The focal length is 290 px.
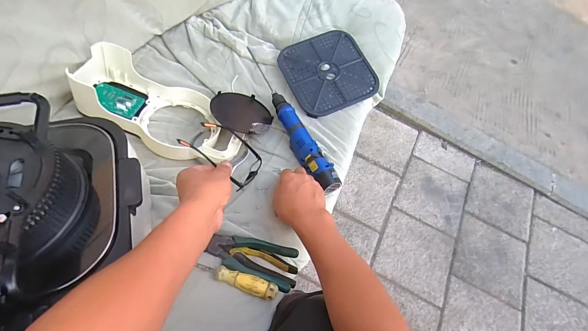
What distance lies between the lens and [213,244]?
0.51 meters

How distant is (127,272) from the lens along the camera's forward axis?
0.28 m

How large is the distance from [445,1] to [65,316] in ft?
6.53

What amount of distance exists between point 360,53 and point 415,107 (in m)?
0.54

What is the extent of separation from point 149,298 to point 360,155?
0.94 meters

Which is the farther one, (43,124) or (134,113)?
(134,113)

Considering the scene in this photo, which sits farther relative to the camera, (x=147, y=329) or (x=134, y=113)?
(x=134, y=113)

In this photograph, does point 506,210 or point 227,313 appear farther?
point 506,210

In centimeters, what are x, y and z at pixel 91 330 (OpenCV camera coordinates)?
(-15.8, 12.9, 22.7)

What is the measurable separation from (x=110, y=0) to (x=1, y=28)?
197mm

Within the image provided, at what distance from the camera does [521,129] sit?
124.0 centimetres

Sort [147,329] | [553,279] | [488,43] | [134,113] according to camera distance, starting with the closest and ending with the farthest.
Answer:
[147,329]
[134,113]
[553,279]
[488,43]

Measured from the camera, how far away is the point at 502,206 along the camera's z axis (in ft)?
3.48

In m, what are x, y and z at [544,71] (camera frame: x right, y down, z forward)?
(1.210, -0.455, 1.410)

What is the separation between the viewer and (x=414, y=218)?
102.7 cm

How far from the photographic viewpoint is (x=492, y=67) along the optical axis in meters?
1.41

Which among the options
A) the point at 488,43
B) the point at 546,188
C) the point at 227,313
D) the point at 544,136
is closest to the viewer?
the point at 227,313

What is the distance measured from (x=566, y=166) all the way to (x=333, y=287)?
1.30 metres

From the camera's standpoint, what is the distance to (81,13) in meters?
0.56

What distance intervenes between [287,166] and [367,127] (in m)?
0.64

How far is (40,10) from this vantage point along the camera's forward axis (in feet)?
1.64

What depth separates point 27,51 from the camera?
1.641 ft

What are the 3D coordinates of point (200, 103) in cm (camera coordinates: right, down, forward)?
(-22.0, -14.6, 68.3)
